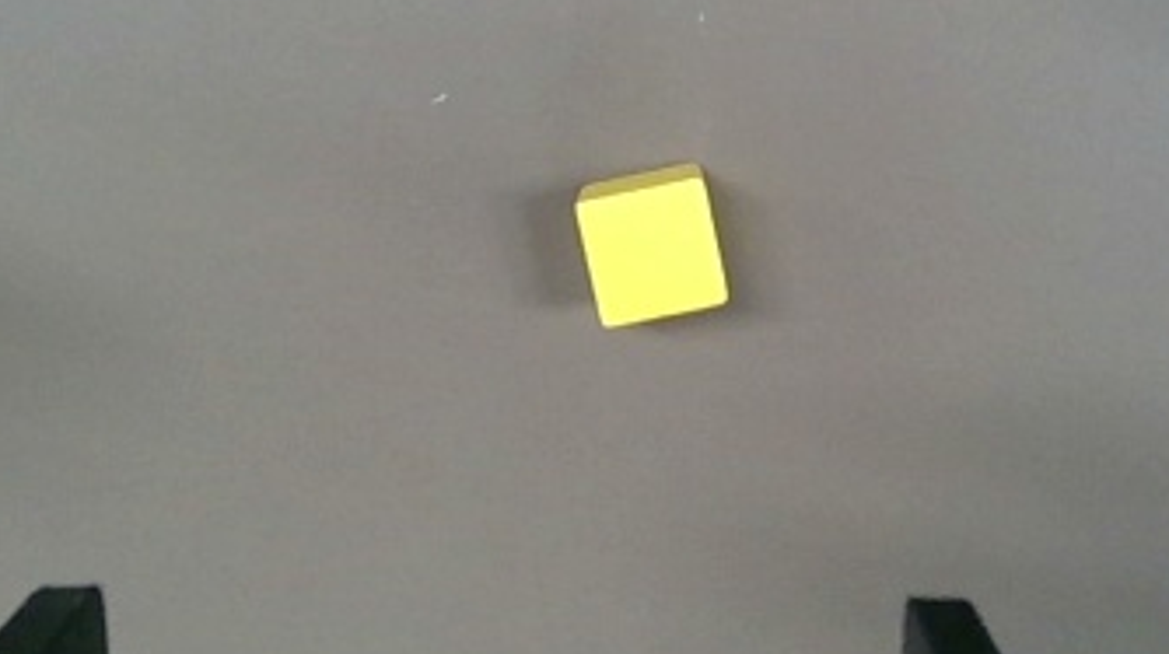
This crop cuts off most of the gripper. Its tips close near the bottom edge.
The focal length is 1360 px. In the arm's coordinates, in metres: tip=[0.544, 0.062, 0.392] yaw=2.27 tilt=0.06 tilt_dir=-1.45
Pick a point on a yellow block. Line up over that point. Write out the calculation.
Yellow block: pixel (649, 222)
Where the gripper would land: (619, 221)
Gap right in the image ≈ 0.011 m
Gap up in the image ≈ 0.000 m
Image right, in the arm's axes = (cos(yaw), sin(yaw)) = (cos(2.27), sin(2.27)) = (-0.644, 0.765)
Image up, in the arm's axes = (-sin(yaw), cos(yaw)) = (-0.765, -0.644)
Move = gap right × image right + gap up × image up = 0.011 × (-0.644, 0.765) + 0.000 × (-0.765, -0.644) = (-0.007, 0.008) m
New position = tip + move = (0.544, 0.062) + (-0.007, 0.008) = (0.537, 0.070) m
Distance to move = √((-0.007)² + 0.008²) = 0.011 m
Lined up to begin with (within 0.02 m)? 0.011 < 0.02, so yes
